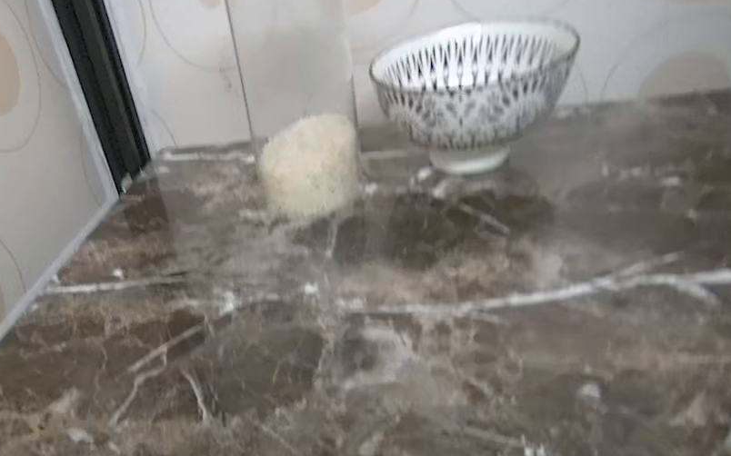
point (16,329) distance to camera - 31.2 centimetres.
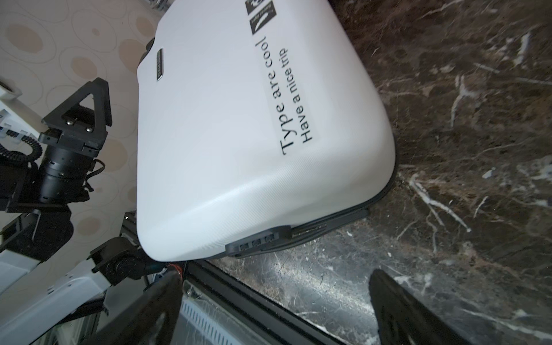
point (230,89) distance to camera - 18.5 centimetres.
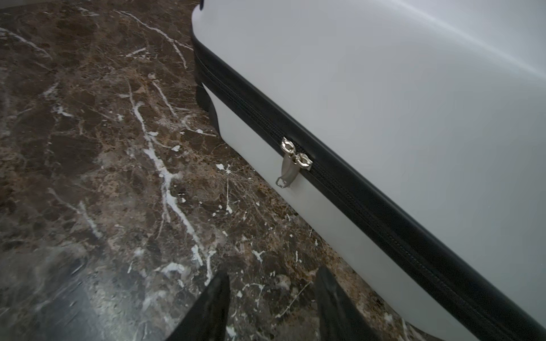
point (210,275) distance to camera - 18.6 centimetres.
